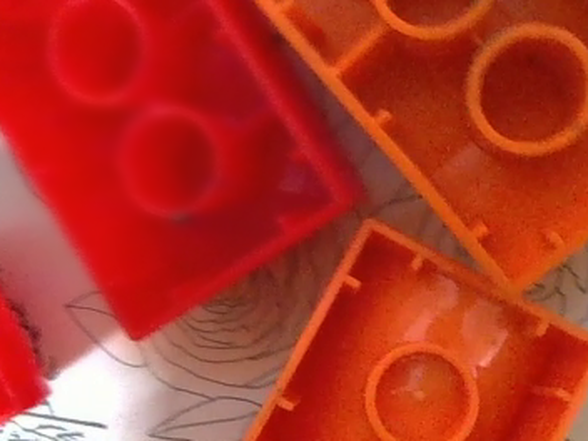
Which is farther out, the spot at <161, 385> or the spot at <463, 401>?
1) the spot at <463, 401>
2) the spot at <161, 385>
2)
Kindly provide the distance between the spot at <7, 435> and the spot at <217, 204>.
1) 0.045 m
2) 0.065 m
2)
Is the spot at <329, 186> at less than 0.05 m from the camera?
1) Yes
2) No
2)
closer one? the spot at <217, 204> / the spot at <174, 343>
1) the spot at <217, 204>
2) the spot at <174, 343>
1)
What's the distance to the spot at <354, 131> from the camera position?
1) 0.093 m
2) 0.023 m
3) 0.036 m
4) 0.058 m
1)
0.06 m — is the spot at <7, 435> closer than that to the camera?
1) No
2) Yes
1)
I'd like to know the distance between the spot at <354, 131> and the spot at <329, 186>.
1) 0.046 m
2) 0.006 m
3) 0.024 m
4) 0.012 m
3)
